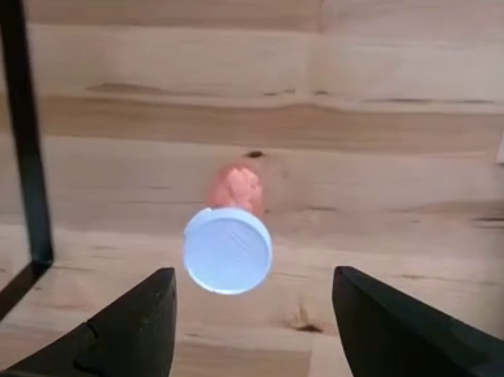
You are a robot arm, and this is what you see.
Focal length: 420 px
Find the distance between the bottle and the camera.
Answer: About 12.4 cm.
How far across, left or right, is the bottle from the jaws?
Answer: Left by 0.8 cm.
